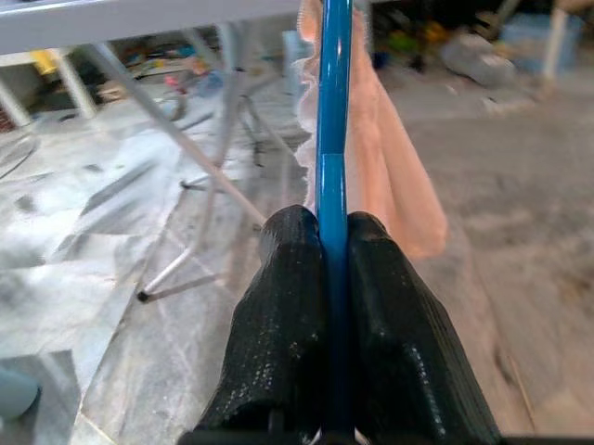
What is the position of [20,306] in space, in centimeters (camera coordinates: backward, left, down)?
(-112.0, 82.5, 26.3)

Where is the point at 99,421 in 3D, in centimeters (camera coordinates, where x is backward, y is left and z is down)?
(-84.9, 44.7, 46.1)

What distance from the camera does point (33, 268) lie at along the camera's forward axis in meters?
1.229

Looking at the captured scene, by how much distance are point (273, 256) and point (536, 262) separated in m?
1.118

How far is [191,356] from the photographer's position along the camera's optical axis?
0.929 m

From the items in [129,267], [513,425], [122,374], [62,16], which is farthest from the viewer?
[129,267]

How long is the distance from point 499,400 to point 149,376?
0.789m

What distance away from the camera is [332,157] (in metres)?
0.097

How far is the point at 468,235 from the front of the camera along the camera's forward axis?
3.554 ft

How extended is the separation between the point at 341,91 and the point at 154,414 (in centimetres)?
94.3

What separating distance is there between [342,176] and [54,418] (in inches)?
42.25

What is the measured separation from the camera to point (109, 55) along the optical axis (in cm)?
66.7

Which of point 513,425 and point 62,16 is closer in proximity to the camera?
point 62,16

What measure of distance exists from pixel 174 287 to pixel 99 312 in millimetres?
218

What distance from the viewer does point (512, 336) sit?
0.857 meters

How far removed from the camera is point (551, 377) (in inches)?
31.18

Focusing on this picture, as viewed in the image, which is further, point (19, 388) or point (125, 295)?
point (125, 295)

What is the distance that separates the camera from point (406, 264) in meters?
0.071

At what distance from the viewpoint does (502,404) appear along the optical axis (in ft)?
2.521

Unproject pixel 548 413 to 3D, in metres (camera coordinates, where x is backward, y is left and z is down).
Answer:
(-0.749, -0.506, 0.391)

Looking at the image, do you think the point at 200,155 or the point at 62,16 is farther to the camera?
the point at 200,155

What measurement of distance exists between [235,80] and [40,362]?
0.881m

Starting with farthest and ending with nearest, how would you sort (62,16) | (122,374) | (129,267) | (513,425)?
(129,267)
(122,374)
(513,425)
(62,16)
